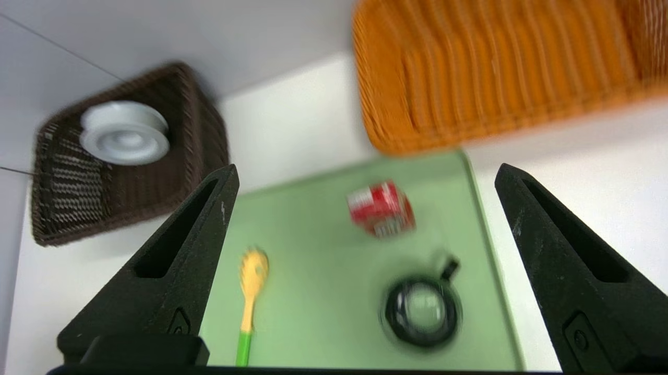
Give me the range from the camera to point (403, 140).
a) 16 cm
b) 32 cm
b)

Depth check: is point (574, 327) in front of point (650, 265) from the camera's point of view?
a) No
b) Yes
b)

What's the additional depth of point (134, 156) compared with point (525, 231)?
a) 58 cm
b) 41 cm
b)

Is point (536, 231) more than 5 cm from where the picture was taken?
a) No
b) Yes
b)

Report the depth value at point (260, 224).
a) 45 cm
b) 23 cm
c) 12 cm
a)

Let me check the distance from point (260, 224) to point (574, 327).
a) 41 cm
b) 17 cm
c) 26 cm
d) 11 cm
a)

